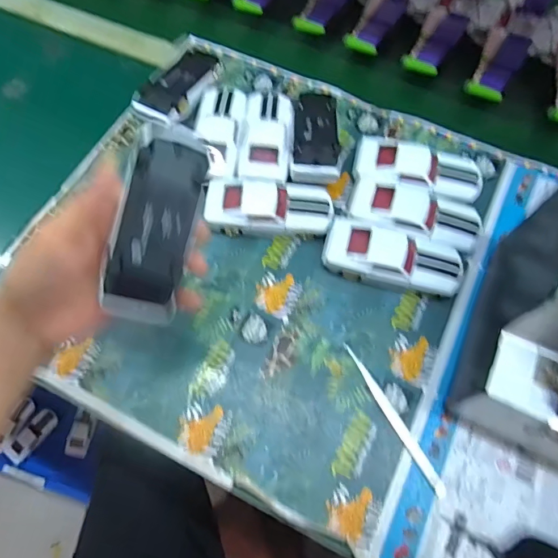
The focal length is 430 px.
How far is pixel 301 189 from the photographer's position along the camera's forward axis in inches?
18.10

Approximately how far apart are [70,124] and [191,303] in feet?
1.286

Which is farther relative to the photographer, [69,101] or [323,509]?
[69,101]

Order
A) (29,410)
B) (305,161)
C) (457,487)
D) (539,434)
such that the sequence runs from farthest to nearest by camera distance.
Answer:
(29,410)
(305,161)
(457,487)
(539,434)

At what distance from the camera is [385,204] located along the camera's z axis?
1.465ft

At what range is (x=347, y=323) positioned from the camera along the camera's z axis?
425mm

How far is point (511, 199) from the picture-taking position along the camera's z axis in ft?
1.632

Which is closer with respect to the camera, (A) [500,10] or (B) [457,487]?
(B) [457,487]

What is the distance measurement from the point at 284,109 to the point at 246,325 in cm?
25.6

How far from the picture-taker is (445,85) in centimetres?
59.7

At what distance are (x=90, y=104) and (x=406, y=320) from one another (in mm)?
476

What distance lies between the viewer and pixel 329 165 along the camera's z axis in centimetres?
46.1

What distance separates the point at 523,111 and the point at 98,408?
0.602 m

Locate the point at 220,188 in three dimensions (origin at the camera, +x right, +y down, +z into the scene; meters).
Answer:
(-0.061, -0.092, 0.442)

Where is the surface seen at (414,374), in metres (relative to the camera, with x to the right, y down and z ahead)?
(0.124, 0.088, 0.407)

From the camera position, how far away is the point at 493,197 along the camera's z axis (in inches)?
19.68

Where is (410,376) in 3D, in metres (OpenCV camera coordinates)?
(0.119, 0.090, 0.407)

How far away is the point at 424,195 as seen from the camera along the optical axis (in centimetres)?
45.1

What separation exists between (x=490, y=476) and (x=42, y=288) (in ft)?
1.250

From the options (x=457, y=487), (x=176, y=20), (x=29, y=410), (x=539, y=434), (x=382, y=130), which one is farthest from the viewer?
(x=29, y=410)

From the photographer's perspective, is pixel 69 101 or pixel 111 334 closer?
pixel 111 334

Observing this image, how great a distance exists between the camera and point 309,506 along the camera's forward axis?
14.01 inches

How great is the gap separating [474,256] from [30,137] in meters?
0.553
